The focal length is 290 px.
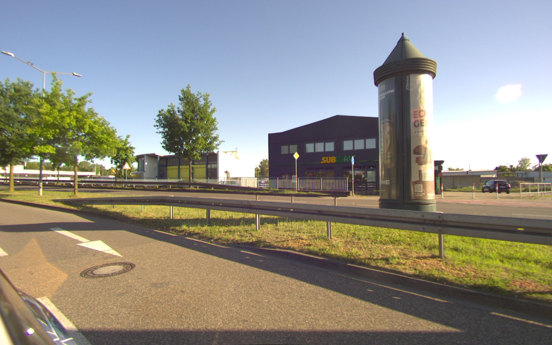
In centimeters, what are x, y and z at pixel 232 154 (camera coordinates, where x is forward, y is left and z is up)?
(5028, 690, 292)

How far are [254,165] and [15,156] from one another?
35.9 meters

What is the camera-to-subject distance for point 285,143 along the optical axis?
35.1m

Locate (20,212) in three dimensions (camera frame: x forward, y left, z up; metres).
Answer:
(13.03, 11.40, -1.82)

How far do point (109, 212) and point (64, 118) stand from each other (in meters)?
10.4

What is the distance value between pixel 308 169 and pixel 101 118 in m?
21.1

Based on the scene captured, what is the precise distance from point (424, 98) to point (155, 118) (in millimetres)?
25089

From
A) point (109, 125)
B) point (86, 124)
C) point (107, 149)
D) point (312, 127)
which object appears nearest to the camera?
point (86, 124)

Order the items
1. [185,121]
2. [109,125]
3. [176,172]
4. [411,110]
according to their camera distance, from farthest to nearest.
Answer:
[176,172] → [185,121] → [109,125] → [411,110]

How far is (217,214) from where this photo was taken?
1023cm

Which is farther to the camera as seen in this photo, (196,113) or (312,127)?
(312,127)

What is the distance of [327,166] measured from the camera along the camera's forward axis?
32.3 meters

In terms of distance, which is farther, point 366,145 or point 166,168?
point 166,168

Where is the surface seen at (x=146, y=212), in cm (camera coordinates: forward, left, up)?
(1115, 488, -156)

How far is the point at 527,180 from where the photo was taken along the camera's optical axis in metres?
69.1

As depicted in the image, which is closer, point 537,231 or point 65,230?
point 537,231

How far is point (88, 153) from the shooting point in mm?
18702

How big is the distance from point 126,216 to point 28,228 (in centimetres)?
263

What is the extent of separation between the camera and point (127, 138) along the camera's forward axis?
35105mm

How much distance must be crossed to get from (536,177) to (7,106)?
9666 centimetres

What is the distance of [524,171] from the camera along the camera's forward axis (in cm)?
7215

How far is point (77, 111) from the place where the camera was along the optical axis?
62.4ft

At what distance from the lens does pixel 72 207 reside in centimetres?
1364
